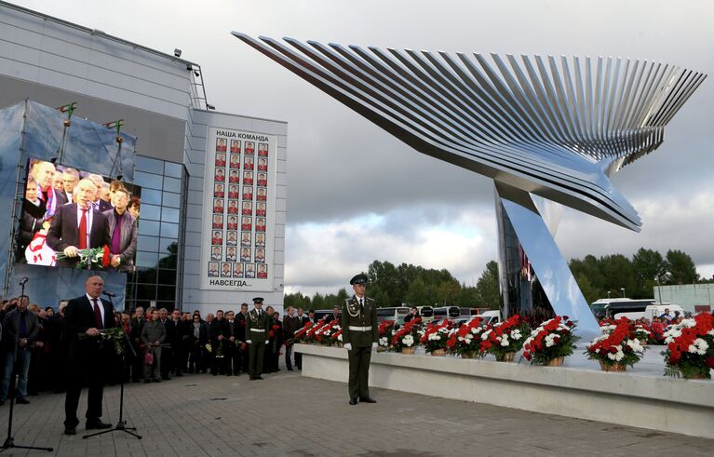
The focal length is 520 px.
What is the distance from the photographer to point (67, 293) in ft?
61.3

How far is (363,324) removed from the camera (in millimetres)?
8242

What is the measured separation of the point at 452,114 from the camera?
11.4 metres

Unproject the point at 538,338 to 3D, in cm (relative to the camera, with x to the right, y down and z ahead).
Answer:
(230, 139, 664)

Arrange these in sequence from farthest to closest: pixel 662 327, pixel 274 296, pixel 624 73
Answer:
1. pixel 274 296
2. pixel 624 73
3. pixel 662 327

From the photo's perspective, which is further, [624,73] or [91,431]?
[624,73]

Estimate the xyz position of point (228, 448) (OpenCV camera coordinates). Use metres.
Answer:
(-1.25, 2.14, 5.10)

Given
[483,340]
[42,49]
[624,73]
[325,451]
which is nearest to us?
[325,451]

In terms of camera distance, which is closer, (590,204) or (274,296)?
(590,204)

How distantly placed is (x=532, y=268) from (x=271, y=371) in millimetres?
7405

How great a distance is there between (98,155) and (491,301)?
61076mm

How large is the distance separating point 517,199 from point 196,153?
74.2 ft

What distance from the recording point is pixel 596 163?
12836mm

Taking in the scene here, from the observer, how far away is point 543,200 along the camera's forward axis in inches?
485

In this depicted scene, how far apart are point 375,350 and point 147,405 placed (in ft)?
13.5

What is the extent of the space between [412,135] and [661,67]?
8.59 meters

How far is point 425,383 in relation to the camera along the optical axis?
857 cm

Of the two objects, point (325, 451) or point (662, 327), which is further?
point (662, 327)

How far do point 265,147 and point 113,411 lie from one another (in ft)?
81.4

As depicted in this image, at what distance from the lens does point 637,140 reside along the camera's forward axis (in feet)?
51.1

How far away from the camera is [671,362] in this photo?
17.1 feet

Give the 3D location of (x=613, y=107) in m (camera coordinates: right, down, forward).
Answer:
(6.61, -3.11, 13.48)

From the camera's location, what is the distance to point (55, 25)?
1000 inches
